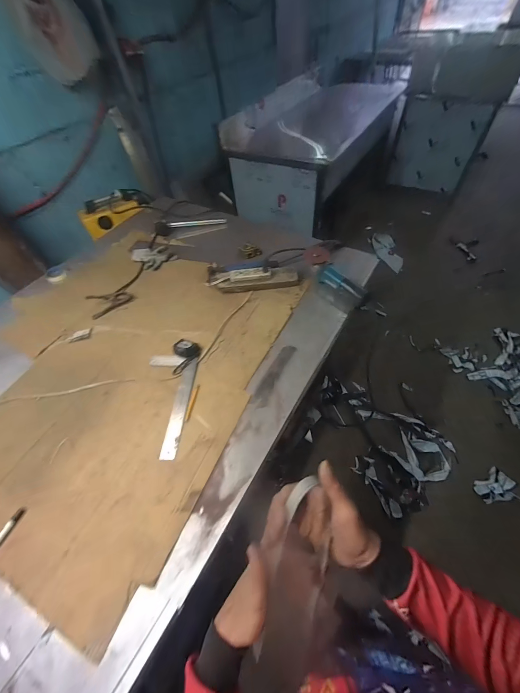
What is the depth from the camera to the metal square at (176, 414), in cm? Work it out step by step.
Edges: (175, 355), (161, 461)
True span across the view ≈ 30.9 cm
Span in the image = √((175 − 161)² + (461 − 355)²) = 107 px
Focal length ≈ 270 px
Depth = focal length × true span / span in the image = 270 × 30.9 / 107 = 78.0 cm
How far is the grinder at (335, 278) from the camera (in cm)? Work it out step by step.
Edges: (313, 245), (360, 300)
True span across the view ≈ 25.8 cm
Span in the image = √((360 − 313)² + (300 − 245)²) = 72 px
Depth = focal length × true span / span in the image = 270 × 25.8 / 72 = 96.8 cm
